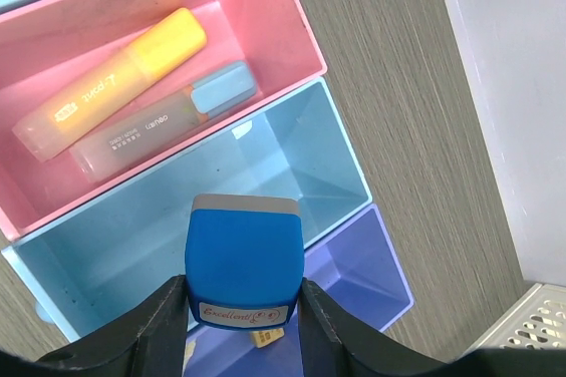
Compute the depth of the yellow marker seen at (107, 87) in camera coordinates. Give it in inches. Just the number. 8.2
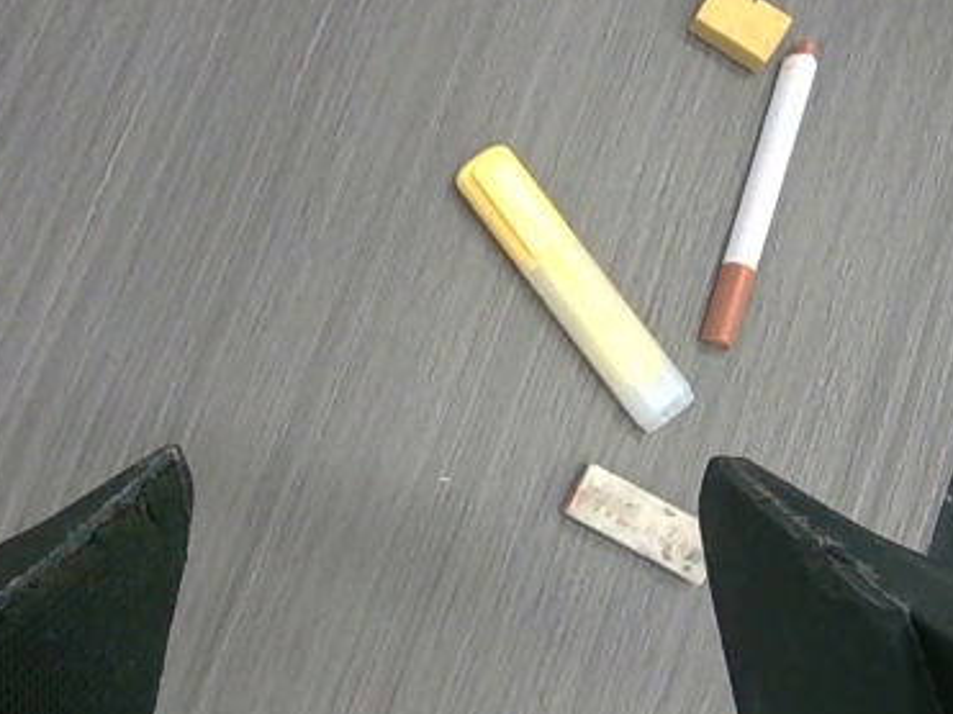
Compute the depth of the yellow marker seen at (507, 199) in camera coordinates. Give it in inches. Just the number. 14.3
